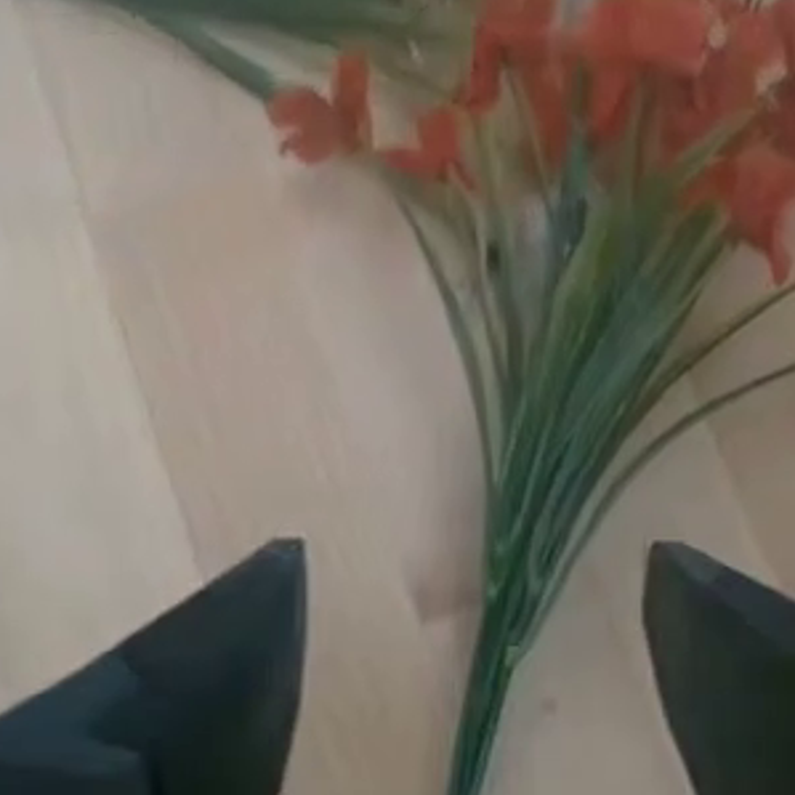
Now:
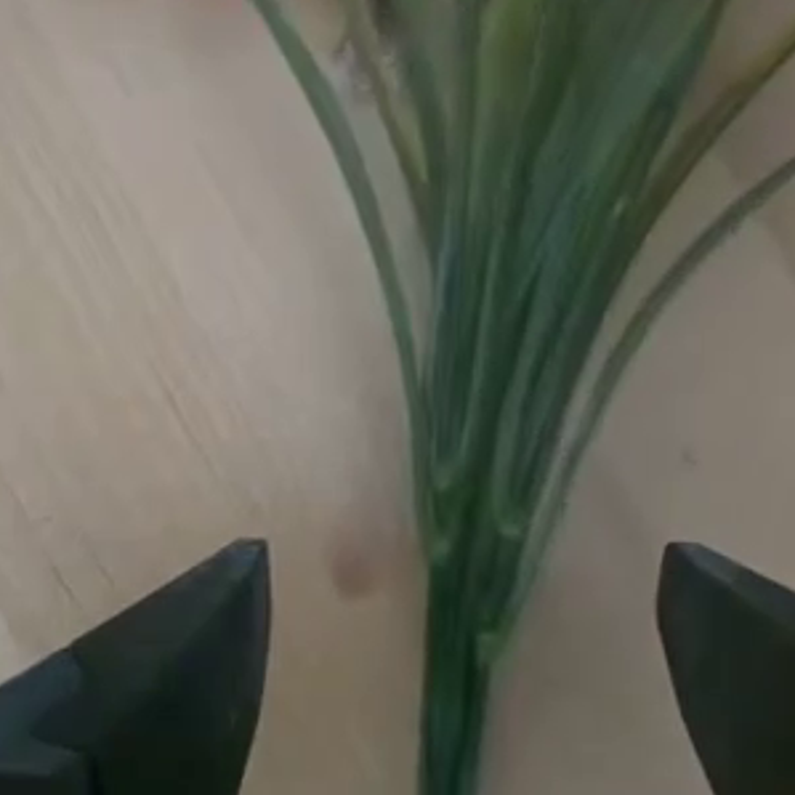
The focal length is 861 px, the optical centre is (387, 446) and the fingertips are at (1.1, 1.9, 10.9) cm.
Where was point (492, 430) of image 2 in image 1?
[532, 525]
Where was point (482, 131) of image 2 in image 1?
[545, 347]
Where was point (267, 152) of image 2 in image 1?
[413, 339]
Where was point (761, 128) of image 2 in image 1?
[715, 368]
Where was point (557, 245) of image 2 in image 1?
[581, 429]
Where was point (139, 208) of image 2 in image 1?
[330, 363]
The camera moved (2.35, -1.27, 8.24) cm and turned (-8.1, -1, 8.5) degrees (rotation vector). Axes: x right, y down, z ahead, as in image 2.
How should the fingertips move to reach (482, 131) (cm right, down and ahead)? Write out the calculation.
Match in image 1: (545, 347)
Lens distortion: small
With the camera's turn undone = (545, 347) rotated by (8.1, 1, -8.5) degrees = (539, 196)
Parallax in y = 196 - 131 = 65 px
Pixels from centre = 196 - 446 = -250 px
Depth = (focal length · move down - pixels from centre · move ahead) / parallax = (861 · (-1.27) - (-250) · 8.24) / 65 = (-1093.47 - (-2060)) / 65 = 966.53 / 65 = 14.9 cm
Right of the camera = (x - centre x) · depth / focal length = (482 - 387) · 14.9 / 861 = 1.6 cm
Down from the camera = (y - centre y) · depth / focal length = (131 - 446) · 14.9 / 861 = -5.5 cm
Offset = (right, down, depth) - fingertips = (1.6, -5.5, 14.9) - (1.1, 1.9, 10.9) = (0.5, -7.4, 4.0) cm
Between the fingers? no
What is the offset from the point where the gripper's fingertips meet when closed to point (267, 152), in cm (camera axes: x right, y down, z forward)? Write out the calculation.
Match in image 1: (413, 339)
Lens distortion: small
With the camera's turn undone = (413, 339) rotated by (8.1, 1, -8.5) degrees = (403, 209)
Parallax in x = 403 - 267 = 136 px
Pixels from centre = 403 - 387 = 16 px
Depth = (focal length · move right - pixels from centre · move ahead) / parallax = (861 · 2.35 - 16 · 8.24) / 136 = (2023.35 - 131.84) / 136 = 1891.51 / 136 = 13.9 cm
Right of the camera = (x - centre x) · depth / focal length = (267 - 387) · 13.9 / 861 = -1.9 cm
Down from the camera = (y - centre y) · depth / focal length = (152 - 446) · 13.9 / 861 = -4.7 cm
Offset = (right, down, depth) - fingertips = (-1.9, -4.7, 13.9) - (1.1, 1.9, 10.9) = (-3.0, -6.6, 3.0) cm
Between the fingers? no
